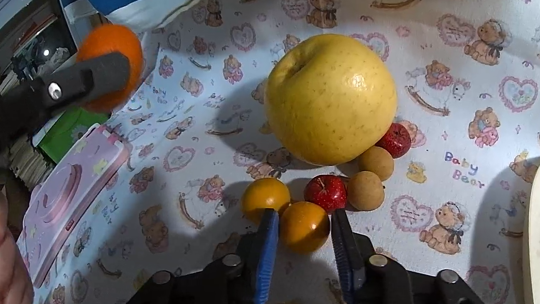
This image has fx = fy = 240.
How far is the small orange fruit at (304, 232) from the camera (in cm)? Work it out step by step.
True size ≈ 2.7 cm
Edge pixels: (304, 201), (304, 253)
Size in pixels = 253 − 201 = 52 px
Depth = focal length × true size ÷ size in pixels = 240 × 2.7 ÷ 52 = 12.5 cm
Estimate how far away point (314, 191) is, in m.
0.14
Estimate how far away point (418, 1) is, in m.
0.12
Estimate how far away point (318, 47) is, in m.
0.12
